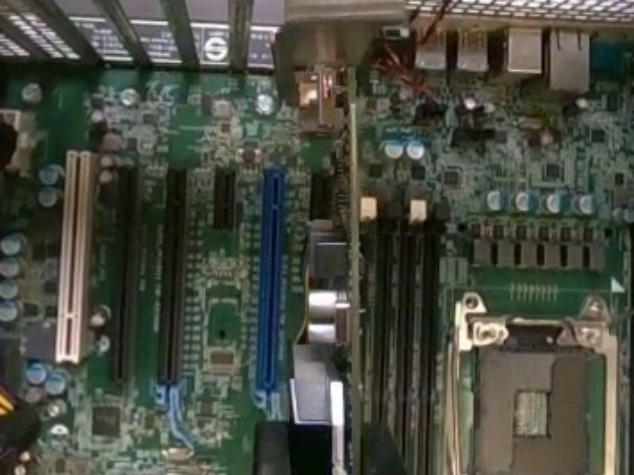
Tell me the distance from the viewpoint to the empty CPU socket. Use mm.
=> Approximately 318 millimetres
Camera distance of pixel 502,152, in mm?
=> Approximately 314 millimetres
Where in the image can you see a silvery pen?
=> I can't see the silvery pen here.
